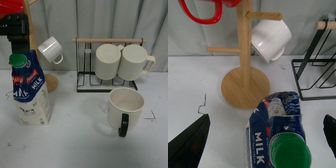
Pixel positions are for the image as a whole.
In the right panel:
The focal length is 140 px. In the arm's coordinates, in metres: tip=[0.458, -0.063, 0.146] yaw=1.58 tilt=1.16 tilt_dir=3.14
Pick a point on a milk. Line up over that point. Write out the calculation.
Milk: pixel (279, 139)
Going straight down, the gripper lands at: (253, 148)
Error right in the image ≈ 0.014 m
Error up in the image ≈ -0.013 m, ignoring height (the point only appears above the landing spot because of the viewpoint)
Image right, in the arm's axes = (cos(yaw), sin(yaw)) = (cos(1.58), sin(1.58)) = (-0.009, 1.000)
Image up, in the arm's axes = (-sin(yaw), cos(yaw)) = (-1.000, -0.009)
Move = error right × image right + error up × image up = 0.014 × (-0.009, 1.000) + (-0.013) × (-1.000, -0.009) = (0.013, 0.014) m
Target = tip + move = (0.458, -0.063) + (0.013, 0.014) = (0.471, -0.049) m
Length of the move = √(0.013² + 0.014²) = 0.019 m
Lined up to begin with (within 0.02 m)? 0.019 < 0.02, so yes
